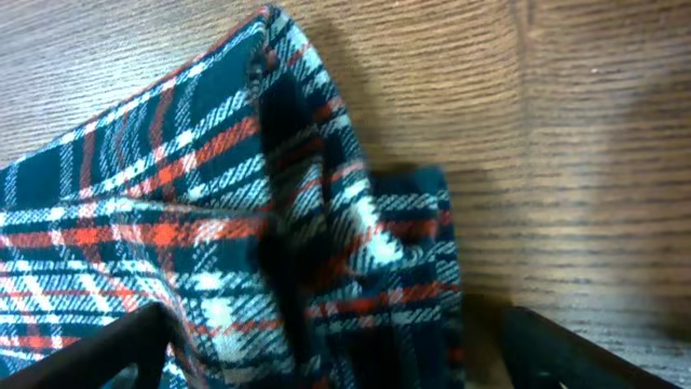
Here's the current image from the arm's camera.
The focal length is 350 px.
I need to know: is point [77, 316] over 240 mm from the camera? no
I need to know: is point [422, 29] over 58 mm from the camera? yes
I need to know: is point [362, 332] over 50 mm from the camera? yes
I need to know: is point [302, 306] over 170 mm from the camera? no
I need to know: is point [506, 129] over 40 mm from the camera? yes
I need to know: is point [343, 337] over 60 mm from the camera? yes
